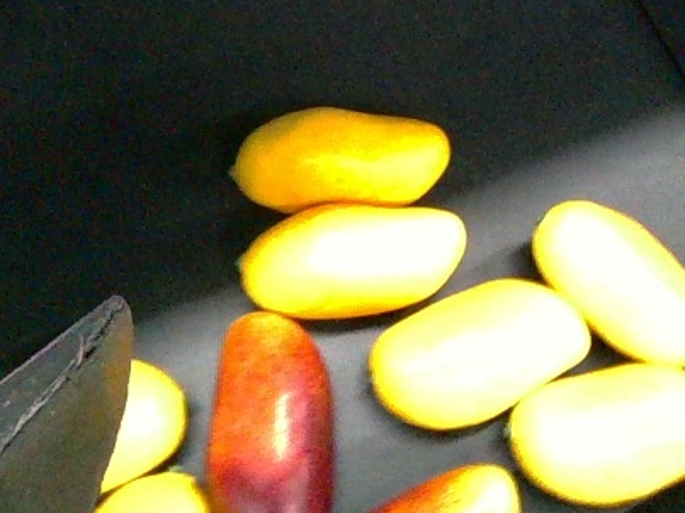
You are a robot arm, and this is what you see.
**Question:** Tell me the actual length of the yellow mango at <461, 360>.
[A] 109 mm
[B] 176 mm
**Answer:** A

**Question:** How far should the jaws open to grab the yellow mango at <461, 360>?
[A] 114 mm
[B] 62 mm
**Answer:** B

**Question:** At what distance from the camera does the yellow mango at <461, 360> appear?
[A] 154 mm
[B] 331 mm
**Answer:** B

